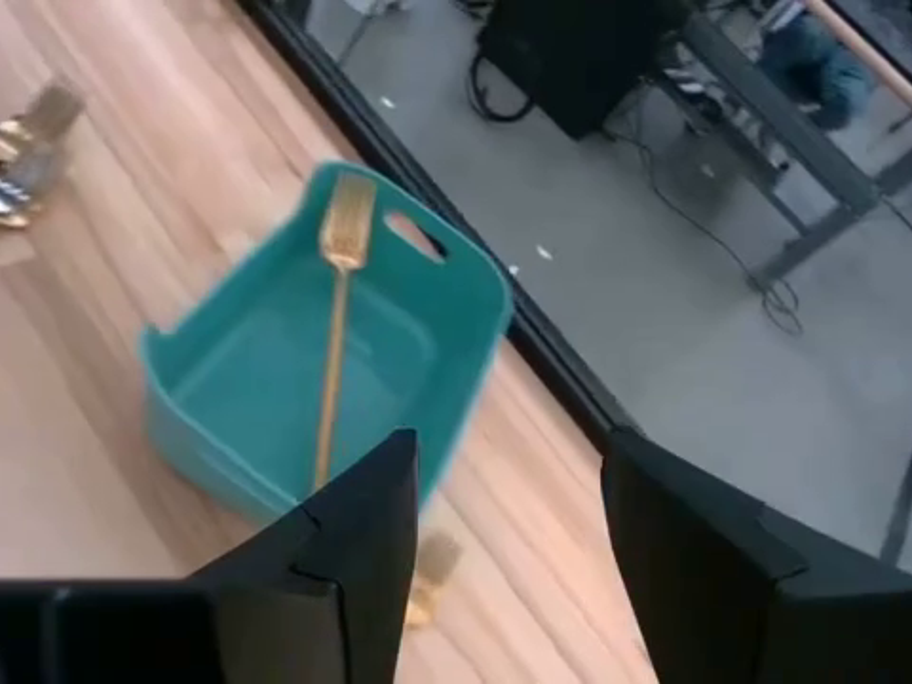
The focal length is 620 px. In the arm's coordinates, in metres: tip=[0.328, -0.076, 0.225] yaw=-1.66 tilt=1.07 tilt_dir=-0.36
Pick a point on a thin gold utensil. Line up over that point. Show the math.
Thin gold utensil: pixel (352, 206)
Where the gripper would land: (254, 670)
Offset right in the picture ≈ -0.002 m
Offset up in the picture ≈ 0.249 m
Picture right, in the arm's axes = (cos(yaw), sin(yaw)) = (cos(-1.66), sin(-1.66)) = (-0.089, -0.996)
Picture up, in the arm's axes = (-sin(yaw), cos(yaw)) = (0.996, -0.089)
Move = offset right × picture right + offset up × picture up = -0.002 × (-0.089, -0.996) + 0.249 × (0.996, -0.089) = (0.248, -0.020) m
Goal = tip + move = (0.328, -0.076) + (0.248, -0.020) = (0.576, -0.096) m
Length of the move = √(0.248² + (-0.020)²) = 0.249 m
Already lined up (within 0.02 m)? 0.249 ≥ 0.02, so no
